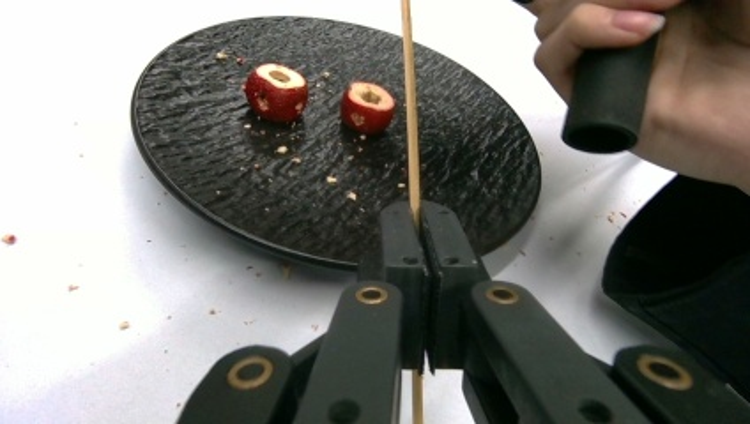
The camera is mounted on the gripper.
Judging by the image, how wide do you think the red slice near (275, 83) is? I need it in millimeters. 30 millimeters
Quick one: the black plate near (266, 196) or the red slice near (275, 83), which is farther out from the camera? the red slice
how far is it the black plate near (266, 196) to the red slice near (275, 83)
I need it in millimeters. 63 millimeters
